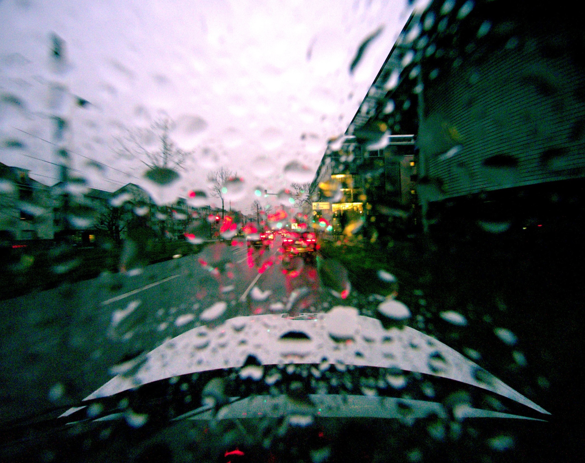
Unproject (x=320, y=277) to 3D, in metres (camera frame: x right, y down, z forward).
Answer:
(1.15, 2.27, 10.64)

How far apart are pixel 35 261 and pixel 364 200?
3528cm

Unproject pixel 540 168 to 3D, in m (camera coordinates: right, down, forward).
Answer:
(14.89, -3.70, 13.38)

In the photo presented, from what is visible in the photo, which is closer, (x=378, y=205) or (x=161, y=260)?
(x=161, y=260)

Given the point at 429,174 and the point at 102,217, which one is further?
the point at 102,217

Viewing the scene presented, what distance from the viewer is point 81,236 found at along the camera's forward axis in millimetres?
51384

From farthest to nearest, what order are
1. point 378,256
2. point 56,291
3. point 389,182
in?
point 389,182 > point 378,256 > point 56,291

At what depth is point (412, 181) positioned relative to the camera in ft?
175

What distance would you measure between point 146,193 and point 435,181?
74778mm

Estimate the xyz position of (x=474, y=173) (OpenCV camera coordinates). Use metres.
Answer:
(13.59, -4.29, 16.75)

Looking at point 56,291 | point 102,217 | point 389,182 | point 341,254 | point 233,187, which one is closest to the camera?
point 56,291

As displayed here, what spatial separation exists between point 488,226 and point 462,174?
4.57 metres

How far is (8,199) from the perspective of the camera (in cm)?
3122

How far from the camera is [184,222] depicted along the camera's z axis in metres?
64.9

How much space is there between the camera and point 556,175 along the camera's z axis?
12.8m

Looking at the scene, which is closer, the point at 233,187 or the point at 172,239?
the point at 233,187

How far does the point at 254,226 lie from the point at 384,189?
42.8 meters

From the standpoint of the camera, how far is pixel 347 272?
24.0 feet

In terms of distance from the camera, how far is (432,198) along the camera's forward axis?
2177cm

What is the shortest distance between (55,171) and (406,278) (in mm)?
11920

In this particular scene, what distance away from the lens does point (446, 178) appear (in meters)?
19.4

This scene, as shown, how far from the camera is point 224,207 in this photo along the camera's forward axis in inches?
1096

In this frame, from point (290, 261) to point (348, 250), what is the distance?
3833 mm
